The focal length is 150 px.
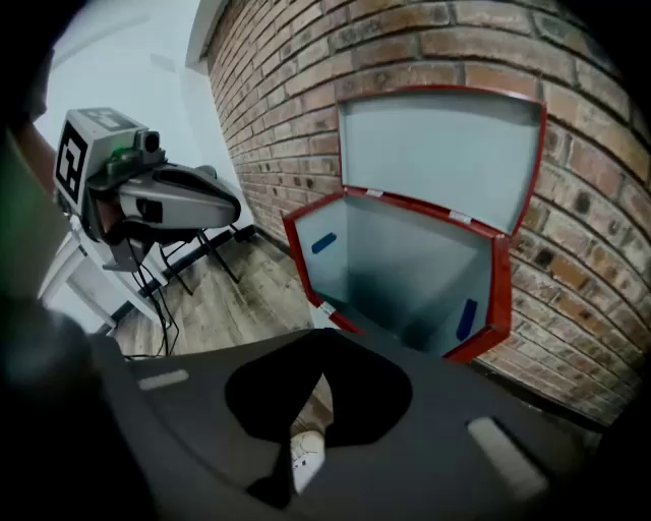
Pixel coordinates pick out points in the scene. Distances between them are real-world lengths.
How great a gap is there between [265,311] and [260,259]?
42.3 centimetres

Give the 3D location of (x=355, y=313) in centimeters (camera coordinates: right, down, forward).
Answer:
(12.0, 24.8, 61.9)

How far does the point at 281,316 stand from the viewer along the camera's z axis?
2.248 feet

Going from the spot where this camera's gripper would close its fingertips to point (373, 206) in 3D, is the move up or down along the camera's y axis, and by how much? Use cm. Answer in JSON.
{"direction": "up", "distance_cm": 16.2}

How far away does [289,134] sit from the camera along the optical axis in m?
0.411

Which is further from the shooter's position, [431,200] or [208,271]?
[208,271]

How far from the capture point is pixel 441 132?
0.174 m

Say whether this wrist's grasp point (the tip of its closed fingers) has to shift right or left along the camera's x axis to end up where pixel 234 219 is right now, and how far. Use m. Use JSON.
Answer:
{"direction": "left", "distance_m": 0.078}

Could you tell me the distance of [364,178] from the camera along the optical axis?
0.311 metres

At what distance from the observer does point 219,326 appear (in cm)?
66.5

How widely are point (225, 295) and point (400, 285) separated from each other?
3.065ft

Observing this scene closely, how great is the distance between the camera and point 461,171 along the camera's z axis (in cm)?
18.0

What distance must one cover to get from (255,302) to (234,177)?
3.025 ft

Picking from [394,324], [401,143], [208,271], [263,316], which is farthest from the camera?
[208,271]

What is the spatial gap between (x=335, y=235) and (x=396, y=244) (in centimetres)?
15.1

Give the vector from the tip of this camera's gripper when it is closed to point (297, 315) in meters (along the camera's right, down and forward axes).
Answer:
(-0.131, 0.231, 0.575)

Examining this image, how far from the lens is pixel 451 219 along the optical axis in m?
0.203

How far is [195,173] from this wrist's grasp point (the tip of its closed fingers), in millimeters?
197

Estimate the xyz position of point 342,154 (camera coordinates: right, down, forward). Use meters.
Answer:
(0.034, -0.228, 0.308)

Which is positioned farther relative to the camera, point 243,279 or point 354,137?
point 243,279

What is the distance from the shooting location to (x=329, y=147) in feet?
1.145

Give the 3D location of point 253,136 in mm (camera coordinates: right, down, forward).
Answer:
(-327, -529, 546)

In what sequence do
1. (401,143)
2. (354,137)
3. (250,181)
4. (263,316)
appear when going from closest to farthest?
(401,143) < (354,137) < (263,316) < (250,181)

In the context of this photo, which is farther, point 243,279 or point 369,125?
point 243,279

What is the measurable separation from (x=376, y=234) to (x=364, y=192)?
4.18 inches

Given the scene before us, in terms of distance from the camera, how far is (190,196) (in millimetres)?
93

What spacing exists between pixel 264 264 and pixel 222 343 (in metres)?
0.538
